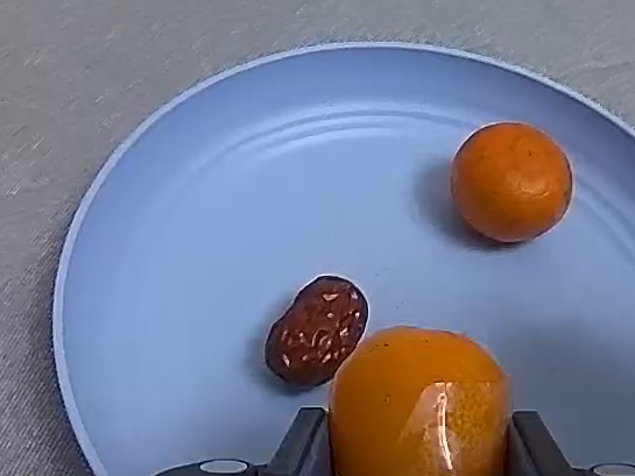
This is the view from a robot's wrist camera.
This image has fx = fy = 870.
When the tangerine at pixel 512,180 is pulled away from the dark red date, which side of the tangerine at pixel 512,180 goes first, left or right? Right.
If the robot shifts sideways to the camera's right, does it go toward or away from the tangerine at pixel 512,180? Toward.
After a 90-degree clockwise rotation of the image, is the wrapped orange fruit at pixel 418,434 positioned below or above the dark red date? Below.
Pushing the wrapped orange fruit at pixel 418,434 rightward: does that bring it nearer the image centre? No.
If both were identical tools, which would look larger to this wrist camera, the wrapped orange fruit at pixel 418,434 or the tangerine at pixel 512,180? The wrapped orange fruit.
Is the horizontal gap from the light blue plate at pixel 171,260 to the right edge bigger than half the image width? Yes.
